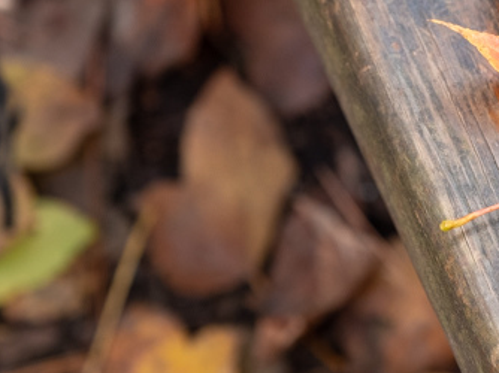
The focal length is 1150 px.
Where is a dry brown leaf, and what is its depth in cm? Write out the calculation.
Pixel: (221, 193)
Edge pixels: (194, 294), (245, 88)
Size in pixels = sqrt((245 - 194)^2 + (294 - 88)^2) = 212 px
True size ≈ 8.0 cm
Distance = focal length * true size / size in pixels = 1150 * 8.0 / 212 = 43.4 cm
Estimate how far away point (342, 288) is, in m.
0.42
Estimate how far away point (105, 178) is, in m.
0.45
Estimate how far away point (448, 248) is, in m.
0.28
